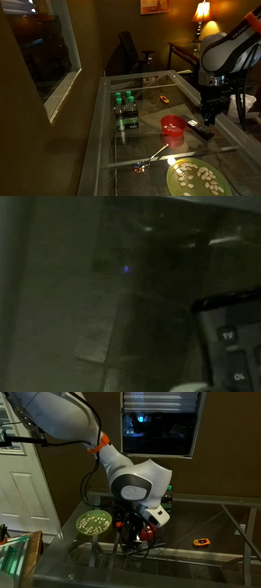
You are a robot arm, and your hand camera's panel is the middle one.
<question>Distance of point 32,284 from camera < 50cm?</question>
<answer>yes</answer>
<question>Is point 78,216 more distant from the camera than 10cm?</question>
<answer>yes</answer>
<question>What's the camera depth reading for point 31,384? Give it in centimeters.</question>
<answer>about 25.8cm</answer>
